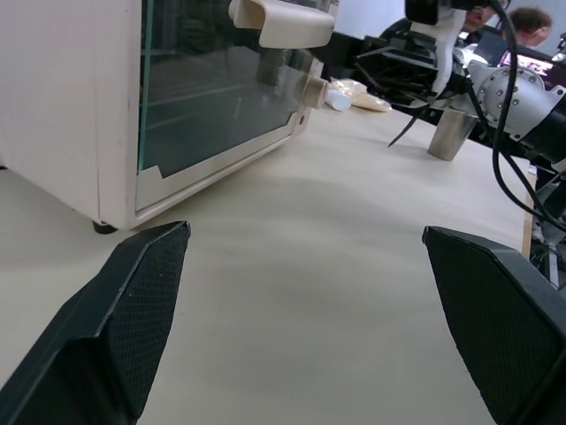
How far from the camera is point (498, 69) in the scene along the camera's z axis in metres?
0.32

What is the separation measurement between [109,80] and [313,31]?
5.76 inches

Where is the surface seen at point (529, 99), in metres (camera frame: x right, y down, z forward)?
(0.224, -0.104, 0.312)

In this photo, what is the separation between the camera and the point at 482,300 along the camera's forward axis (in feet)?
0.24

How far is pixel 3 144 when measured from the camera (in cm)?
24.9

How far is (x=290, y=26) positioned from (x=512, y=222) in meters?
0.39

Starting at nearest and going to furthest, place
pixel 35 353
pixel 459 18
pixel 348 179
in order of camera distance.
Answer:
pixel 35 353 → pixel 459 18 → pixel 348 179

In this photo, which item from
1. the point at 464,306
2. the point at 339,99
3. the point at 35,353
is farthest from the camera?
the point at 339,99

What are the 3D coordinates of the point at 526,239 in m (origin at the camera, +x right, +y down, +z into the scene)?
(0.295, 0.031, 0.415)

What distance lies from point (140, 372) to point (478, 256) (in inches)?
2.95

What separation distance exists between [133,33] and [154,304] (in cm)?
14.6

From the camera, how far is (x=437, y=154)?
23.27 inches

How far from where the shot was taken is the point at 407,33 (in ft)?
0.93

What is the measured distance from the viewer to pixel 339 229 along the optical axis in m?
0.34

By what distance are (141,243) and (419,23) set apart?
29.1 centimetres

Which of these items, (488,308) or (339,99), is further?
(339,99)

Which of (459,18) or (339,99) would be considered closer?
(459,18)

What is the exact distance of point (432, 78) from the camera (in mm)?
283

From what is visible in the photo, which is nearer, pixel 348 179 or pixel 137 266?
pixel 137 266

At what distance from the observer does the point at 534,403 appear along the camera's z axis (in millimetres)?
60

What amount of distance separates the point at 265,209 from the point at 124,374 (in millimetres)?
280

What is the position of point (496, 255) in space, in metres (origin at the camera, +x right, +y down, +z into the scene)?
(0.045, 0.009, 0.073)

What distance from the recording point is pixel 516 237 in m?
0.41
